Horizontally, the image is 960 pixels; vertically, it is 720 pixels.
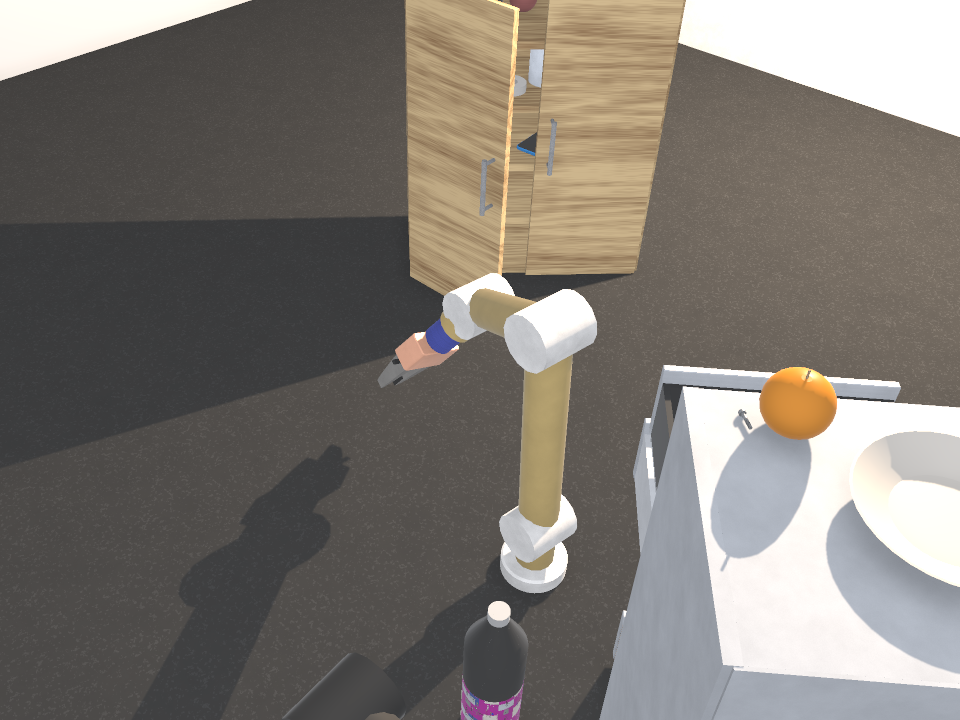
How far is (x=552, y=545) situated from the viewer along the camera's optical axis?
60.57 inches

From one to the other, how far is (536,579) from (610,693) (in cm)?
29.2

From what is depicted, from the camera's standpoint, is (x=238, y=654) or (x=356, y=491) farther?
(x=356, y=491)

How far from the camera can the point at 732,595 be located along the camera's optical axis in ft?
2.51

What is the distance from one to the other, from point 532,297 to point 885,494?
1432 millimetres

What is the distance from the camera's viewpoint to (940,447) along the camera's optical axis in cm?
88.0

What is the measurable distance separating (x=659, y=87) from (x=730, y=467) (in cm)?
132.2

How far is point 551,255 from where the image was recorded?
7.421 ft

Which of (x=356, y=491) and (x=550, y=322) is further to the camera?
(x=356, y=491)

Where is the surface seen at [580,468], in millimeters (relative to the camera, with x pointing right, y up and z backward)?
(198, -214, -1820)

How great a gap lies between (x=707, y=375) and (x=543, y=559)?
20.44 inches

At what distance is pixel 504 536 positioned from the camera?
157.0 centimetres

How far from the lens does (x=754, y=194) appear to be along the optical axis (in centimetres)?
263.6

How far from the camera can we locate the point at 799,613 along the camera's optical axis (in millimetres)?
754

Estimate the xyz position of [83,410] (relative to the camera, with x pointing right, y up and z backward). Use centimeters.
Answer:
(-81.2, -10.3, -188.8)

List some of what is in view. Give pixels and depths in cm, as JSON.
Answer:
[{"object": "bottle", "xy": [493, 666], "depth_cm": 122.5}]

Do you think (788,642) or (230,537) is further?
(230,537)

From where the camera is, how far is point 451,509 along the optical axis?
1.73 m
